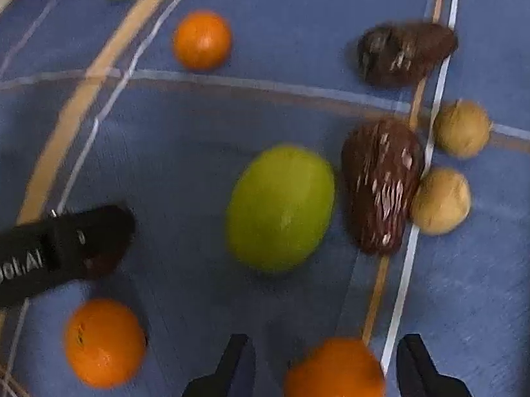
Does the large green fruit located at (282, 200) measure less than 0.068 metres from side to side? Return a boolean.
true
What's the z-distance of the large green fruit located at (282, 200) from the camera in m?
0.139 metres
